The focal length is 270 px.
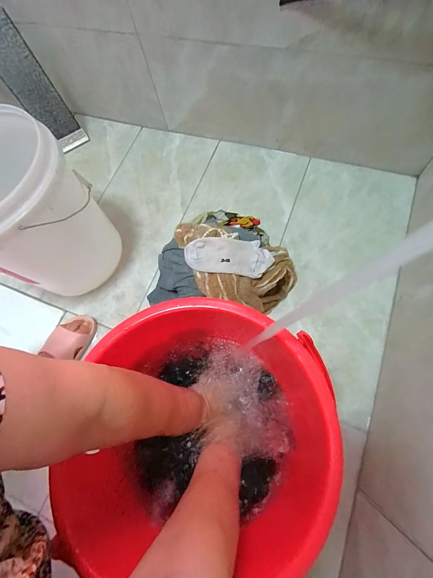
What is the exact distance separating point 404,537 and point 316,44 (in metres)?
0.94

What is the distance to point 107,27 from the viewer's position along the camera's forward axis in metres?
0.72

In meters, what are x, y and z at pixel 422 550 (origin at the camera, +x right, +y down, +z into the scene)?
(0.258, 0.327, 0.343)

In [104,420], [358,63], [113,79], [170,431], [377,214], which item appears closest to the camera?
[104,420]

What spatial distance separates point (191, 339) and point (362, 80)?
0.72 m

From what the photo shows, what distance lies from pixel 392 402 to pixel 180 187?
0.80m

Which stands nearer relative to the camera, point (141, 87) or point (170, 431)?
point (170, 431)

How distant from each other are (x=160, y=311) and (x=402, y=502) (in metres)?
0.47

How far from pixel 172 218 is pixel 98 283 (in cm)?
29.3

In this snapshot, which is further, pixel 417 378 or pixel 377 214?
pixel 377 214

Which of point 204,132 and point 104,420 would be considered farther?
point 204,132

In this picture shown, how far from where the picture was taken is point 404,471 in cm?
43.4

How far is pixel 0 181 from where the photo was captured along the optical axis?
2.254 feet

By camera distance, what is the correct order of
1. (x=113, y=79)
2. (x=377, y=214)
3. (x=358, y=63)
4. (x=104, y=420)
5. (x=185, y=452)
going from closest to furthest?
1. (x=104, y=420)
2. (x=185, y=452)
3. (x=358, y=63)
4. (x=377, y=214)
5. (x=113, y=79)

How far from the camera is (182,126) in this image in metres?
0.94

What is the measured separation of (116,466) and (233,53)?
0.92m

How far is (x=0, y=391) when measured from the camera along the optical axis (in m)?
0.18

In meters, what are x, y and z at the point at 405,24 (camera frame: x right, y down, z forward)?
(0.369, -0.518, 0.536)

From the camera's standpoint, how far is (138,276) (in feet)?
2.53

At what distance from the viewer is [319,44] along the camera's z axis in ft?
2.04

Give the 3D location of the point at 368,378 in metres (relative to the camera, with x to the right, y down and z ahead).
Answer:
(0.343, 0.202, 0.619)

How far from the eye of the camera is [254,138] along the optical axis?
34.91 inches

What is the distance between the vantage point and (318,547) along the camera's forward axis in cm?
27.6
